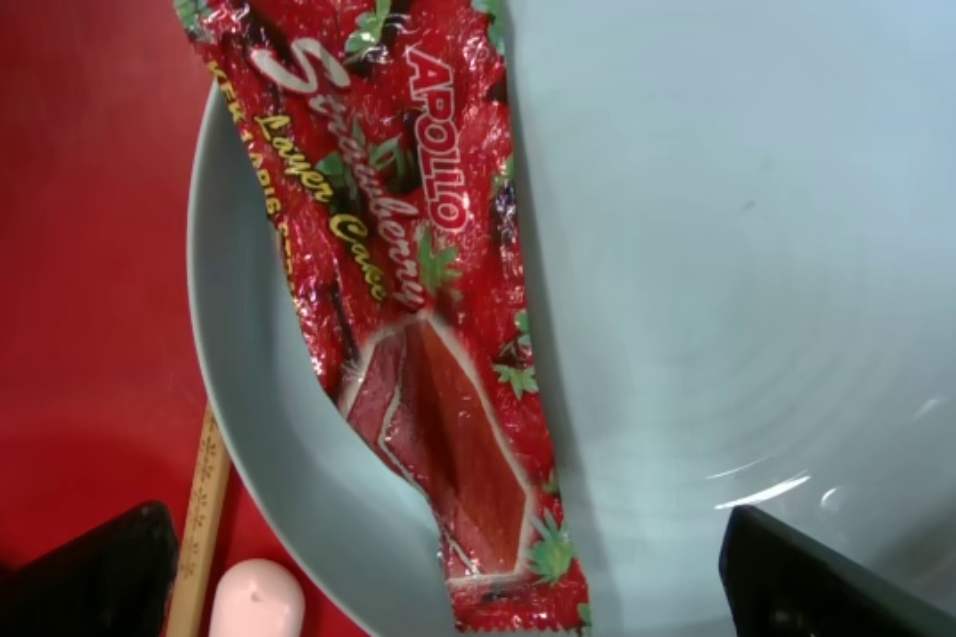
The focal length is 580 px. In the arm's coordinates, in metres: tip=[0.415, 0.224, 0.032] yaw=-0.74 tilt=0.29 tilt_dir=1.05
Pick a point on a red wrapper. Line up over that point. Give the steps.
Red wrapper: pixel (359, 81)
Spot straight below the gripper: (453, 477)
Error right in the picture ≈ -0.018 m
Error up in the picture ≈ 0.076 m
Picture right, in the arm's axes = (cos(yaw), sin(yaw)) = (cos(-0.74), sin(-0.74)) = (0.738, -0.674)
Picture up, in the arm's axes = (-sin(yaw), cos(yaw)) = (0.674, 0.738)
Move = error right × picture right + error up × picture up = -0.018 × (0.738, -0.674) + 0.076 × (0.674, 0.738) = (0.038, 0.068) m
New position = tip + move = (0.415, 0.224) + (0.038, 0.068) = (0.453, 0.292) m
Distance to move = √(0.038² + 0.068²) = 0.078 m
Lined up already (within 0.02 m)? 0.078 ≥ 0.02, so no
